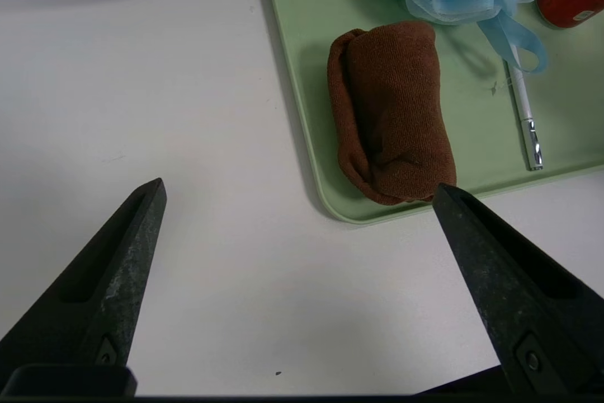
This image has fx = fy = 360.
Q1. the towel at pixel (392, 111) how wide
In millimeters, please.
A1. 73

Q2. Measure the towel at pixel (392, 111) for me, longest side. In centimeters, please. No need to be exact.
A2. 12

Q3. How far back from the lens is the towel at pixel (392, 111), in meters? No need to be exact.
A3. 0.24

